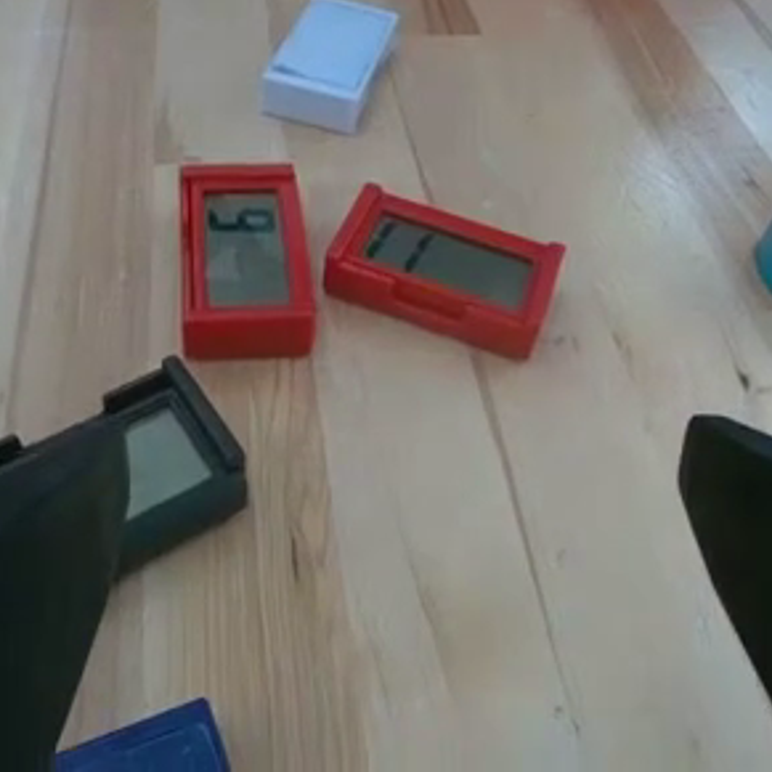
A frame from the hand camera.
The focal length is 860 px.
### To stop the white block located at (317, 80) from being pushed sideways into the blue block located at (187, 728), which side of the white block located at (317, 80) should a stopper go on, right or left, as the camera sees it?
left

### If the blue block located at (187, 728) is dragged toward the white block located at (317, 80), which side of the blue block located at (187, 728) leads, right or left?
right

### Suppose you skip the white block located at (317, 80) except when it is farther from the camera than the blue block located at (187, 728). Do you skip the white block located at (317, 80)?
no

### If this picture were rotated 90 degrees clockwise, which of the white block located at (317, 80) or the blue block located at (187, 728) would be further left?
the blue block

